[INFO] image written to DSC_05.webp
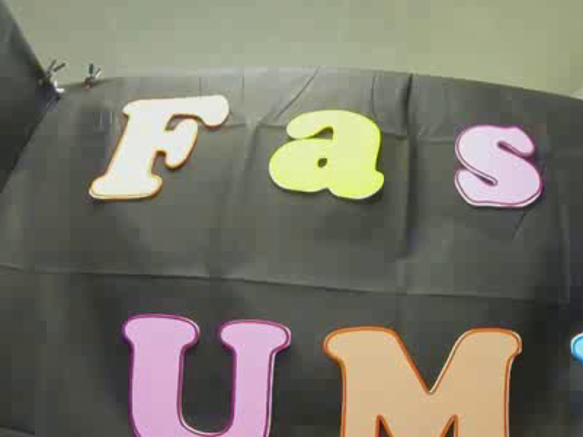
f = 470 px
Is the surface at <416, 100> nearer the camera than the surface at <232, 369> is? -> No
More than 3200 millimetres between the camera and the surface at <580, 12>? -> No
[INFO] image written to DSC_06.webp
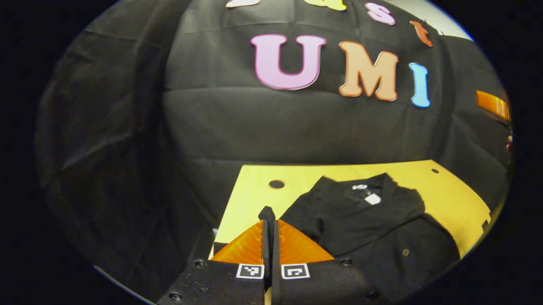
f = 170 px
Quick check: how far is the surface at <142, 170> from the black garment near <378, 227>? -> 711 millimetres
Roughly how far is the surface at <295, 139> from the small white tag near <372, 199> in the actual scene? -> 417 millimetres
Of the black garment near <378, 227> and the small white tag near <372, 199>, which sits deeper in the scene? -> The small white tag
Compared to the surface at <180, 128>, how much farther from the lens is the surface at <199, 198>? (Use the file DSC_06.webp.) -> 182 millimetres
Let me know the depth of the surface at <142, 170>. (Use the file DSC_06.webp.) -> 419 millimetres
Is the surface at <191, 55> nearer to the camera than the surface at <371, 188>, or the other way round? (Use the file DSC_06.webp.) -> The surface at <371, 188>
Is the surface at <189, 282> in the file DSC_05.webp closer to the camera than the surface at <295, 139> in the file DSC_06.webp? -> No
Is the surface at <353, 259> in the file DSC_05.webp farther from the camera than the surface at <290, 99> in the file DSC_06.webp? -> Yes
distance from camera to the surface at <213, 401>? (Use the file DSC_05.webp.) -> 688 millimetres
